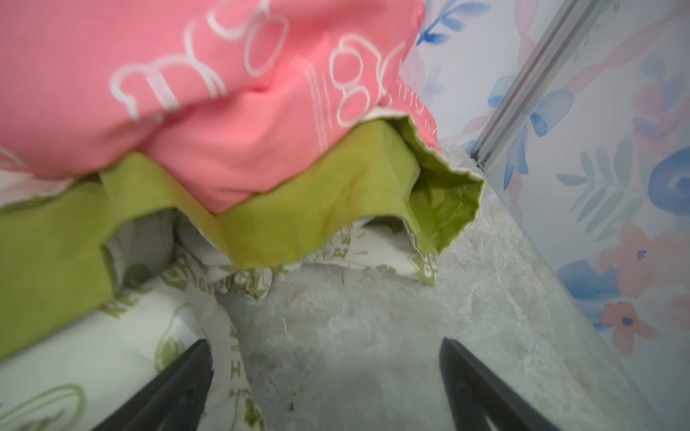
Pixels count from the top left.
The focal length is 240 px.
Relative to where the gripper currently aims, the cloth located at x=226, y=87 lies 3.3 centimetres left and 8.7 centimetres up.
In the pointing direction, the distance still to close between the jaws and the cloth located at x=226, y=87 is 3.2 centimetres.
